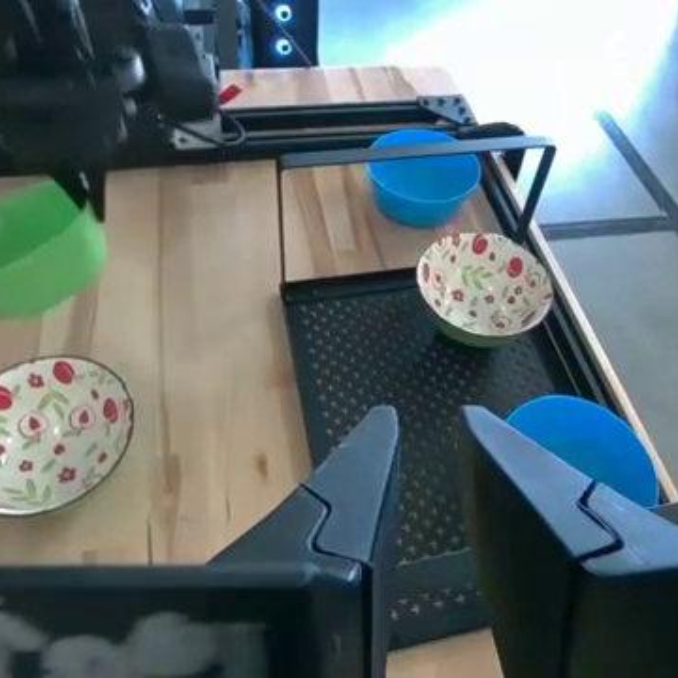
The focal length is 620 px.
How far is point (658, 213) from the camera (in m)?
2.057
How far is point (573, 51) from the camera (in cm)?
273.6
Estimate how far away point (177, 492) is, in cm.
44.8
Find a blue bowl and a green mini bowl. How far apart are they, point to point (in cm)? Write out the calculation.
Blue bowl: at (564, 422), depth ≈ 45.7 cm
Green mini bowl: at (23, 226), depth ≈ 44.2 cm
Offset across the image ≈ 42.1 cm
Depth offset = 45.7 - 44.2 = 1.5 cm
Total distance = √(offset across the image² + depth offset²) = √(42.1² + 1.5²) = 42.1 cm
